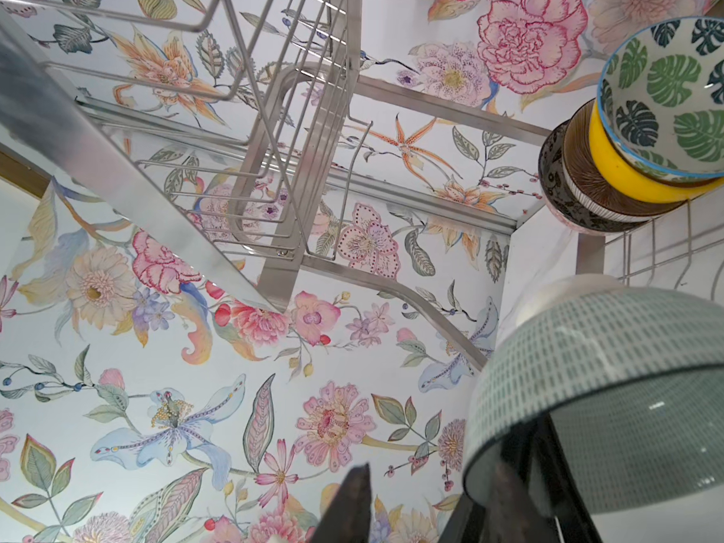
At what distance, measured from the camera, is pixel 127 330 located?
829mm

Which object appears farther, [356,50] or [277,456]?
[277,456]

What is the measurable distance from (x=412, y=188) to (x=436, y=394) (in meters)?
0.41

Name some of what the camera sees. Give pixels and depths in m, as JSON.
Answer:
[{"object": "leaf-print bowl", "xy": [698, 102], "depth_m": 0.259}]

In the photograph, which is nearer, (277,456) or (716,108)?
(716,108)

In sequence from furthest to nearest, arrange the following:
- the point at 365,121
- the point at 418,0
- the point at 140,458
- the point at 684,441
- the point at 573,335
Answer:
the point at 140,458, the point at 365,121, the point at 418,0, the point at 684,441, the point at 573,335

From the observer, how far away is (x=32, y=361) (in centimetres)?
81.5

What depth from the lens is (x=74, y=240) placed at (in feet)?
2.82

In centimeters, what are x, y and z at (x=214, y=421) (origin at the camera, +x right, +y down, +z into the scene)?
(-26.5, 26.0, 79.9)

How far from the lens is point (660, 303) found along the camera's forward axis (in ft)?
0.32

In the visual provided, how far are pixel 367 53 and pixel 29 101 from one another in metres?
0.52

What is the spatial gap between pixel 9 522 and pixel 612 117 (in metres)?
1.03

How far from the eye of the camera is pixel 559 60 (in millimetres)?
447

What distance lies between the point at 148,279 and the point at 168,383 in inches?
7.57

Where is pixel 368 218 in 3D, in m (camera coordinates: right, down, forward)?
(0.022, -0.110, 0.879)

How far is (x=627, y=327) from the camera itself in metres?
0.09

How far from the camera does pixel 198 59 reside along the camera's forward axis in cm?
67.1

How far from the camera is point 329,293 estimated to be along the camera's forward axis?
33.39 inches
